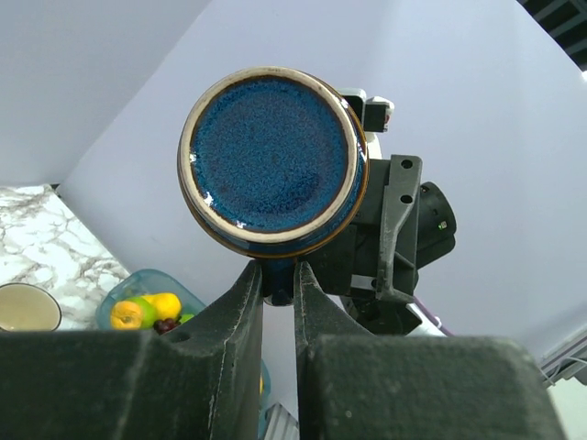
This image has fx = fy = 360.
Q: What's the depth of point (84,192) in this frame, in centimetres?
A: 86.1 centimetres.
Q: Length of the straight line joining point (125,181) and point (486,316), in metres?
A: 0.856 metres.
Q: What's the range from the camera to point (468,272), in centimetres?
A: 73.4 centimetres.
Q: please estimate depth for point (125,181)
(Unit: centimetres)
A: 84.0 centimetres.
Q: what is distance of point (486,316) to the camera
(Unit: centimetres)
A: 74.2 centimetres.
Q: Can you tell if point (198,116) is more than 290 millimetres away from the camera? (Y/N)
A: N.
